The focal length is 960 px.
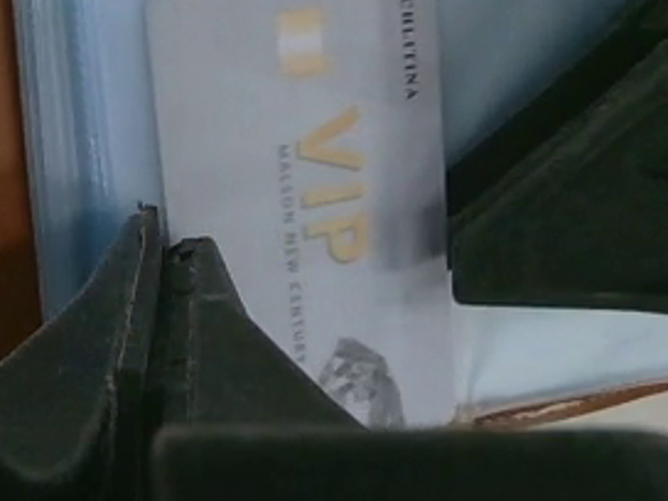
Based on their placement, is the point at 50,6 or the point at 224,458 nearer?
the point at 224,458

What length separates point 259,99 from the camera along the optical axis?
0.153 metres

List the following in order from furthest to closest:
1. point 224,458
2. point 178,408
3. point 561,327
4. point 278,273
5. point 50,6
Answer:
point 561,327 > point 278,273 > point 50,6 > point 178,408 > point 224,458

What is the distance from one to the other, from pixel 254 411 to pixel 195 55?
0.079 meters

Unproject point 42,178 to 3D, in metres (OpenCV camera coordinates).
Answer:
(-0.045, -0.011, 0.143)

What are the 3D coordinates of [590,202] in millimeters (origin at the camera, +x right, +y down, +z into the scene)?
(40, -8, 158)

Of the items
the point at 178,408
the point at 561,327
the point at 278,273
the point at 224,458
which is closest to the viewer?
the point at 224,458

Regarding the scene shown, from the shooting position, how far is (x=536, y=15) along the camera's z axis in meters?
0.179

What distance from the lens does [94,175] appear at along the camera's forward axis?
14.4 centimetres

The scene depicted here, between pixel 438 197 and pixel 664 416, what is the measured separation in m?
0.108

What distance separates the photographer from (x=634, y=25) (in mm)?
172

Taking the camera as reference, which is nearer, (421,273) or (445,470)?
(445,470)

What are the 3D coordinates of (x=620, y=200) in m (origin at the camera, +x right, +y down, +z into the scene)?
(0.045, -0.008, 0.157)

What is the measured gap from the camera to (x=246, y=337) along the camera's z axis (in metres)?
0.101

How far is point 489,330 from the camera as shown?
18.3 centimetres

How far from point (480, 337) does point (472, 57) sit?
51 mm

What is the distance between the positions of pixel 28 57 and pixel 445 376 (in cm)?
9.3

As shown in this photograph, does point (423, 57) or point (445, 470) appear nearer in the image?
point (445, 470)

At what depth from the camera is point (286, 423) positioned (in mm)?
80

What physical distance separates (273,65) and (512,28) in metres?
0.049

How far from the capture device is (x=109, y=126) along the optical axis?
0.143 meters

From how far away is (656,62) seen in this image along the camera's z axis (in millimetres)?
150
